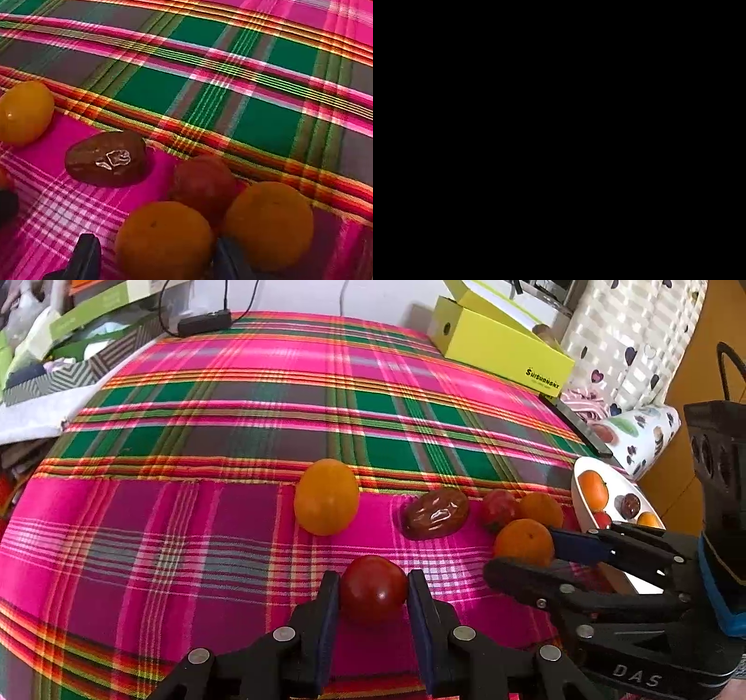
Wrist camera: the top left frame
<question>How long is it, the brown date at x=107, y=158?
1: 0.041 m 2: 0.067 m</question>
<answer>1</answer>
<question>How wide does the hand have to open to take the brown date at x=107, y=158?
1: 0.015 m 2: 0.047 m 3: 0.026 m</question>
<answer>3</answer>
<question>Camera distance of the yellow-orange fruit at x=23, y=111?
1: 0.554 m 2: 0.171 m 3: 0.095 m 4: 0.308 m</question>
<answer>2</answer>
